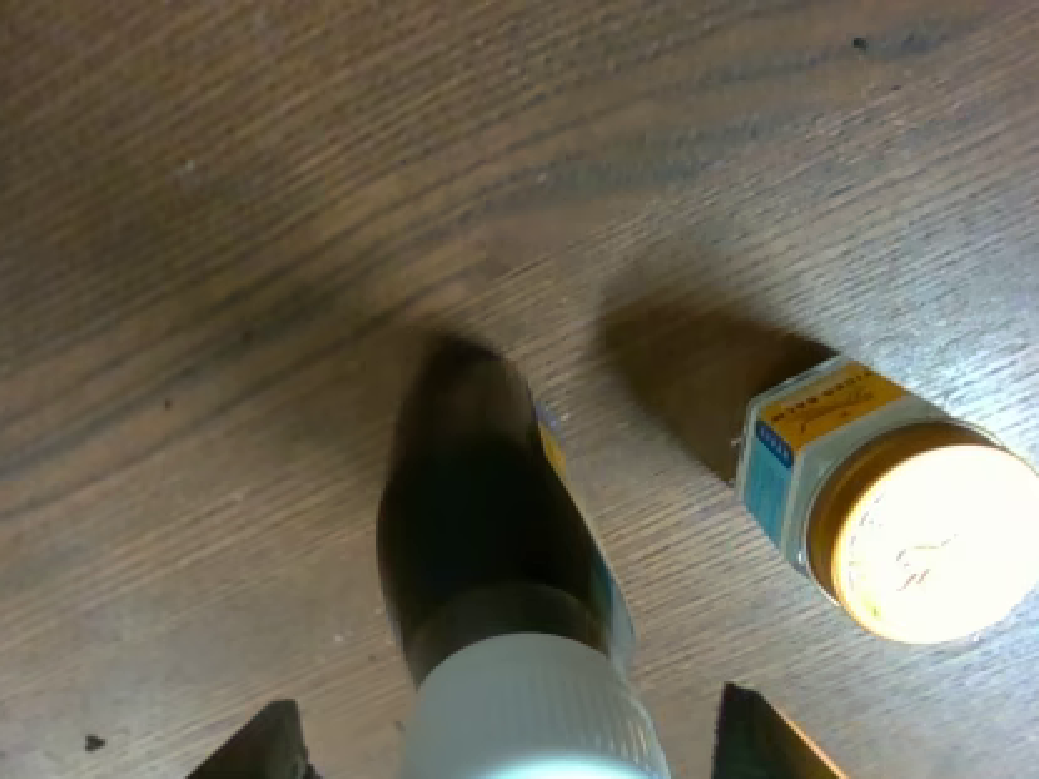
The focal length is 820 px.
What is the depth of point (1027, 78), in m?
0.159
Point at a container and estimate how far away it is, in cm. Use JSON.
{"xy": [890, 497], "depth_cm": 13.4}
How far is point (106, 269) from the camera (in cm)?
16.7
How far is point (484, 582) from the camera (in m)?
0.104
